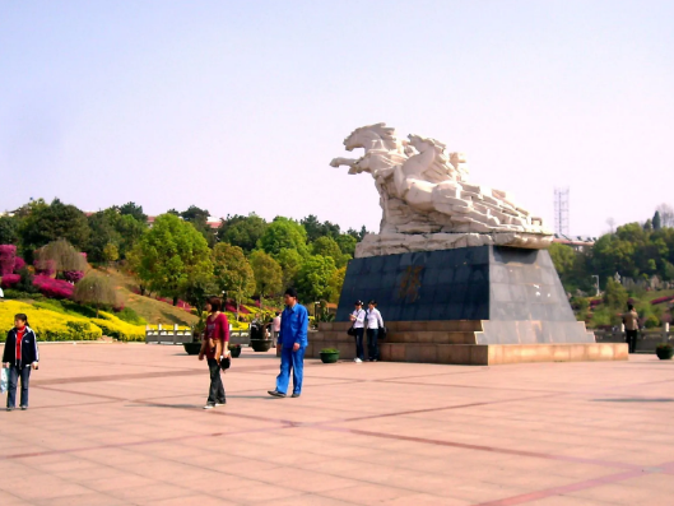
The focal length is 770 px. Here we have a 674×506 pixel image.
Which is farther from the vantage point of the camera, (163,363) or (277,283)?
(277,283)

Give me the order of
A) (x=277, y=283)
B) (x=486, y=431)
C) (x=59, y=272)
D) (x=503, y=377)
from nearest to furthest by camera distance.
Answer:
(x=486, y=431) < (x=503, y=377) < (x=59, y=272) < (x=277, y=283)

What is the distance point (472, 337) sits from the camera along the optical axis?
1471 centimetres

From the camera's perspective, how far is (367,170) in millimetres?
19336

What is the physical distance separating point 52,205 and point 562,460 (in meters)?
59.5

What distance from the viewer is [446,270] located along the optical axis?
16.8 m

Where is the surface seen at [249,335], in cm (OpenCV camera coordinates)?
(-323, 304, 2843)

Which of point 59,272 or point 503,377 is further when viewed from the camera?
point 59,272

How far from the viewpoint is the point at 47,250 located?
156 feet

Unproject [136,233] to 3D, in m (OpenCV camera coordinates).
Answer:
(-19.62, -1.87, 75.76)

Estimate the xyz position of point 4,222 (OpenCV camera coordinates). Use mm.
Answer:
(-27891, -2565, 64688)

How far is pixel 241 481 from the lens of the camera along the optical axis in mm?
5077

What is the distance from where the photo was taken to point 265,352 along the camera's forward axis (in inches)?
852

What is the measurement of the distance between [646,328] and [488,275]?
38.5m

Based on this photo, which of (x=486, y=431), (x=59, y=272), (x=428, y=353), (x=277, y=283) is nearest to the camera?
(x=486, y=431)

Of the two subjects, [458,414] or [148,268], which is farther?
[148,268]

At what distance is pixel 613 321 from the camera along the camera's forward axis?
191ft

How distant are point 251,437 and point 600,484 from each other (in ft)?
10.3

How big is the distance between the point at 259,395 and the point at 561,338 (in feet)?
27.6

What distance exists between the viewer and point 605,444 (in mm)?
6047

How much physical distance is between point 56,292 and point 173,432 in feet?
125

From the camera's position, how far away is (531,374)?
40.4 ft

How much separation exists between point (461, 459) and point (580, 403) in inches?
133
